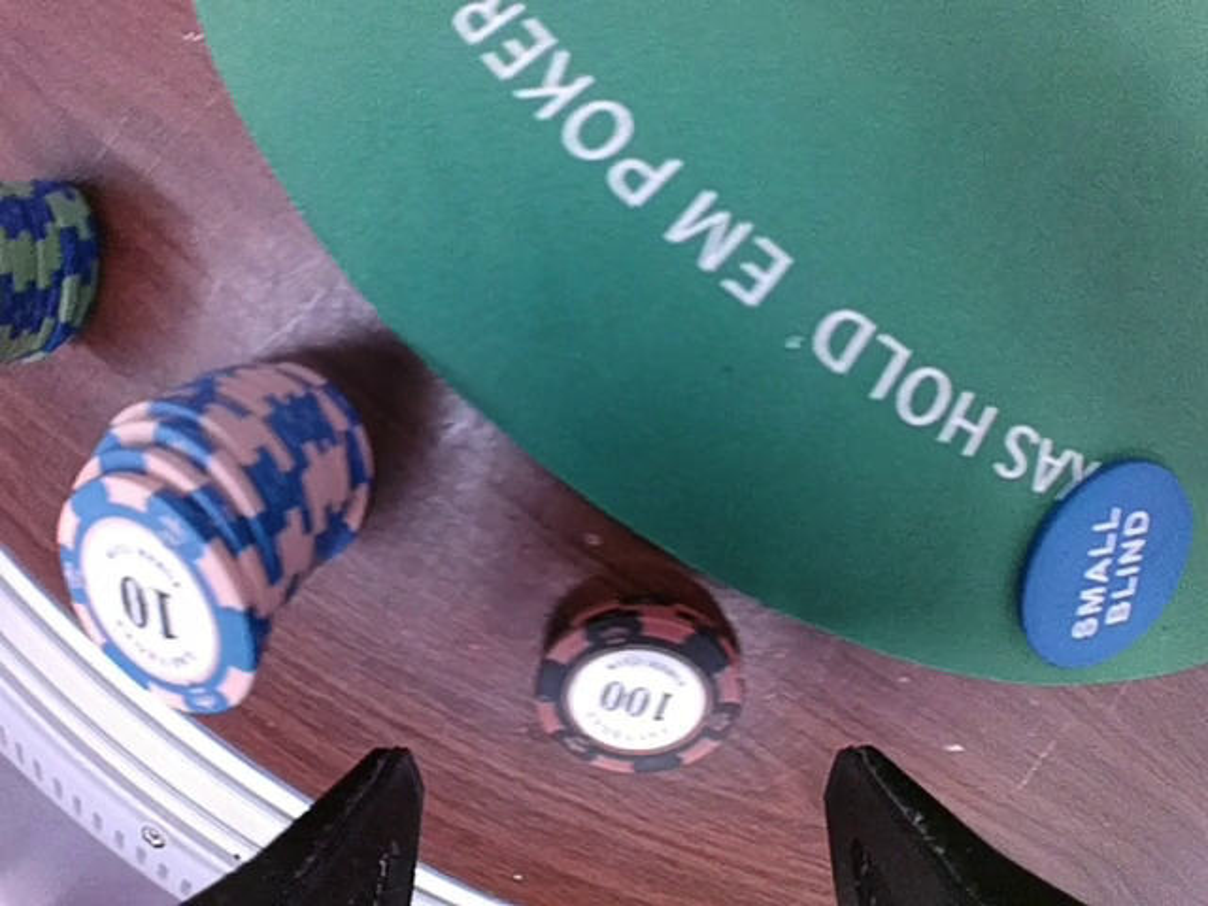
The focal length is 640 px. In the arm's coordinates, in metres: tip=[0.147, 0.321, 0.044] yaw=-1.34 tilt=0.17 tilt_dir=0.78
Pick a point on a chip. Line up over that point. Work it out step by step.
Chip: at (638, 678)
Going straight down, the gripper lands at: (634, 699)
Offset right in the picture: about 0.001 m
Offset up in the picture: about 0.005 m
Picture right, in the arm's axes = (cos(yaw), sin(yaw)) = (cos(-1.34), sin(-1.34)) = (0.229, -0.973)
Picture up, in the arm's axes = (-sin(yaw), cos(yaw)) = (0.973, 0.229)
Move = offset right * picture right + offset up * picture up = 0.001 * (0.229, -0.973) + 0.005 * (0.973, 0.229) = (0.005, 0.000) m
New position = tip + move = (0.147, 0.321) + (0.005, 0.000) = (0.152, 0.321) m
Length of the move = sqrt(0.005^2 + 0.000^2) = 0.005 m
Already lined up (within 0.02 m)? 0.005 < 0.02, so yes
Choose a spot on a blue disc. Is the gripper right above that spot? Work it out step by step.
Blue disc: at (1114, 546)
Going straight down, the gripper lands at: (634, 699)
Offset right in the picture: about 0.102 m
Offset up in the picture: about 0.027 m
Picture right, in the arm's axes = (cos(yaw), sin(yaw)) = (cos(-1.34), sin(-1.34)) = (0.229, -0.973)
Picture up, in the arm's axes = (-sin(yaw), cos(yaw)) = (0.973, 0.229)
Move = offset right * picture right + offset up * picture up = 0.102 * (0.229, -0.973) + 0.027 * (0.973, 0.229) = (0.050, -0.093) m
New position = tip + move = (0.147, 0.321) + (0.050, -0.093) = (0.197, 0.228) m
Length of the move = sqrt(0.050^2 + (-0.093)^2) = 0.106 m
Lined up (within 0.02 m)? 0.106 >= 0.02, so no
